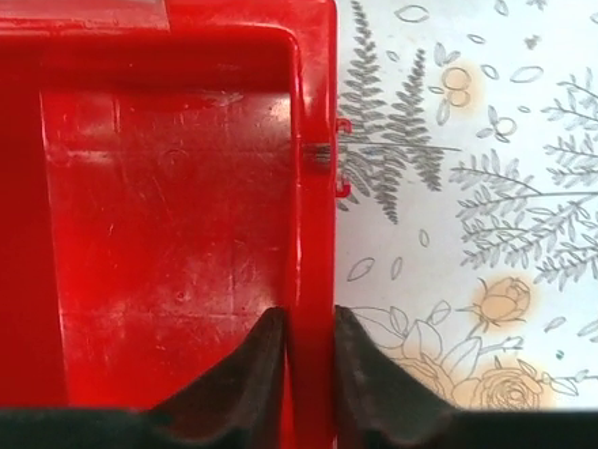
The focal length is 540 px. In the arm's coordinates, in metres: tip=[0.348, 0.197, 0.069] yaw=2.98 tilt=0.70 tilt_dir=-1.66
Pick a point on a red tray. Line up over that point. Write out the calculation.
Red tray: at (103, 197)
Spot straight below the gripper: (309, 320)
Gap right in the image ≈ -0.076 m
Gap up in the image ≈ 0.030 m
Image right, in the arm's axes = (cos(yaw), sin(yaw)) = (cos(2.98), sin(2.98)) = (-0.987, 0.161)
Image up, in the arm's axes = (-sin(yaw), cos(yaw)) = (-0.161, -0.987)
Move = gap right × image right + gap up × image up = -0.076 × (-0.987, 0.161) + 0.030 × (-0.161, -0.987) = (0.070, -0.042) m
Target = tip + move = (0.348, 0.197) + (0.070, -0.042) = (0.418, 0.155) m
Distance to move = √(0.070² + (-0.042)²) = 0.082 m
Lined up before the move (within 0.02 m)? 0.082 ≥ 0.02, so no
